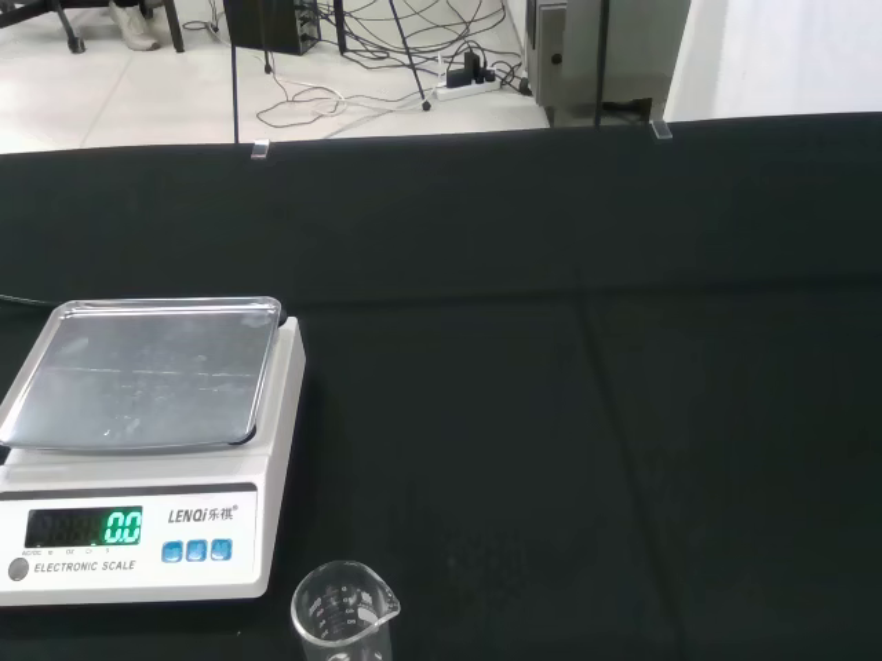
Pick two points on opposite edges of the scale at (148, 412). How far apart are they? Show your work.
Physical size ≈ 18.8 cm
Edge pixels: (10, 451), (288, 451)
Size in pixels = 288 - 10 = 278 px
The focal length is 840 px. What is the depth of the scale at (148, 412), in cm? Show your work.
Distance from the camera = focal length * physical size / size in pixels = 840 * 18.8 / 278 = 56.8 cm
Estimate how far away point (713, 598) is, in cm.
55.5
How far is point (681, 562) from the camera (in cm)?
57.5
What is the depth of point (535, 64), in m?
2.351
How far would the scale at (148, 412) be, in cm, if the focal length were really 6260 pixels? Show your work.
Distance from the camera = focal length * physical size / size in pixels = 6260 * 18.8 / 278 = 423.3 cm
